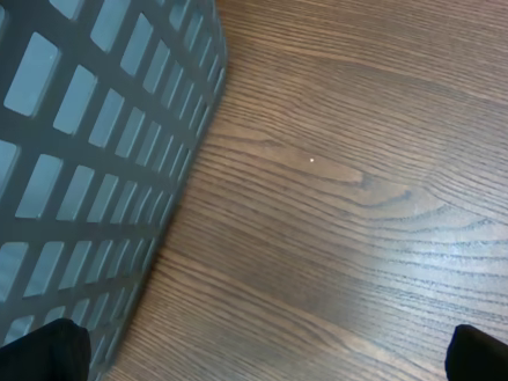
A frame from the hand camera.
gripper pushed 100 mm where it points... still short of the grey basket located at [32, 174]? Write 1 for yes and 0 for no.
Answer:
0
what's the side-to-side gap from the fingers to the grey basket located at [32, 174]
Answer in a sentence.
Answer:
The left-right offset of the grey basket located at [32, 174] with respect to the end effector is 87 mm to the left.
Gripper vs the grey basket located at [32, 174] in the camera picture: move up or move down to point straight at it? Answer in a sentence.
Answer:
To be aimed dead at the grey basket located at [32, 174], I should move in my camera view up.
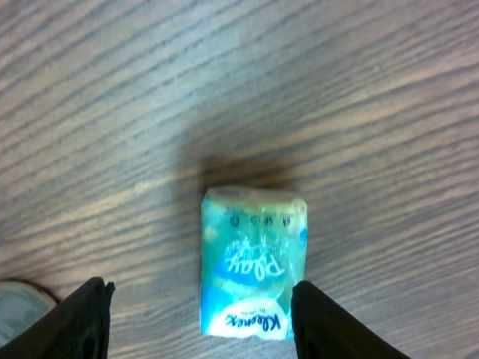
gripper pushed 94 mm where it points... still short of the teal Kleenex tissue pack located at [253, 265]? Write 1 for yes and 0 for no.
Answer:
0
what's the side-to-side gap from the fingers to the teal Kleenex tissue pack located at [253, 265]
Answer in a sentence.
Answer:
The left-right offset of the teal Kleenex tissue pack located at [253, 265] with respect to the end effector is 20 mm to the right.
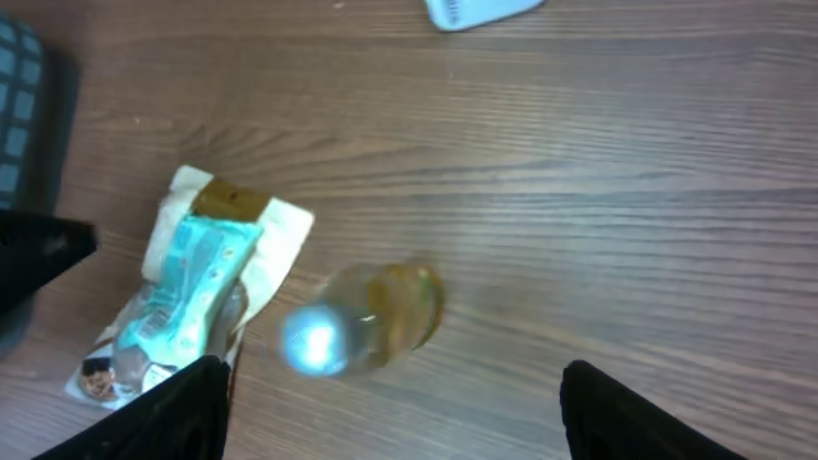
gripper pushed 40 mm where it points... still short of the bottle located at [364, 321]? Write 1 for yes and 0 for no.
Answer:
1
what's the side-to-side gap from the fingers to the bottle located at [364, 321]
Answer in a sentence.
Answer:
The left-right offset of the bottle located at [364, 321] with respect to the end effector is 19 mm to the left.
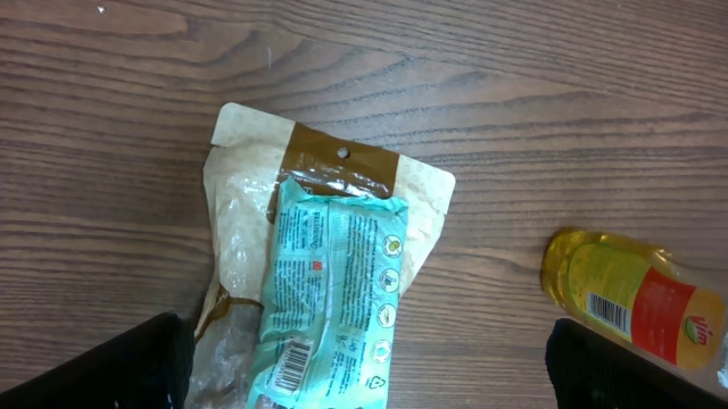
gripper pushed 190 mm where it points... still short of the bottle located at [631, 300]? Write 1 for yes and 0 for no.
Answer:
0
what's the side-to-side gap from the fingers to the packet located at [331, 285]
Answer in a sentence.
Answer:
The left-right offset of the packet located at [331, 285] with respect to the end effector is 17 mm to the left.
